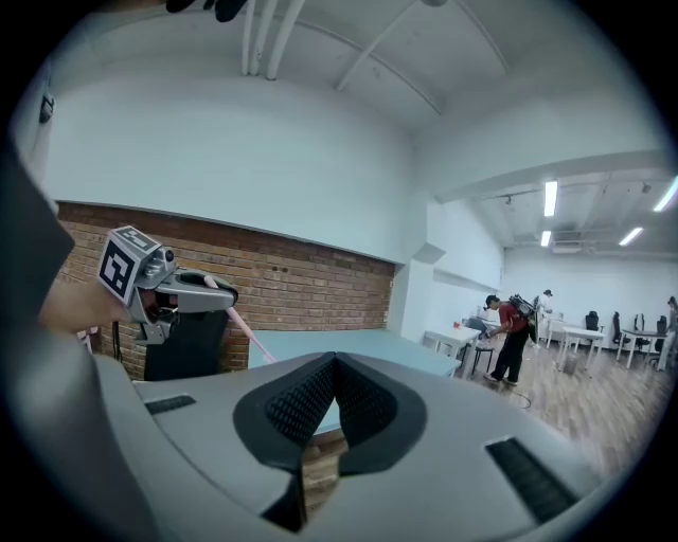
Input: Which is further into the scene, the point at (274, 237) or the point at (470, 272)? Reply in plain English.
Output: the point at (470, 272)
Input: How far back from the lens is the point at (324, 134)? Reply in plain English.
Output: I'd estimate 103.8 cm.
Input: Tell me the distance from the viewpoint to the point at (318, 413). Reply in plain English.
Output: The camera is 8.2 cm from the point at (318, 413).
Input: I'd like the distance from the camera to the point at (432, 247). Reply in plain English.
Output: I'd estimate 133.8 cm.
Input: More than 36 cm between the camera and the point at (213, 197)? Write 1 for yes and 0 for no.
Output: 1
Input: How far does the point at (486, 254) lie from the point of view of this shot? Reply in plain English.
Output: That's 262.7 cm.
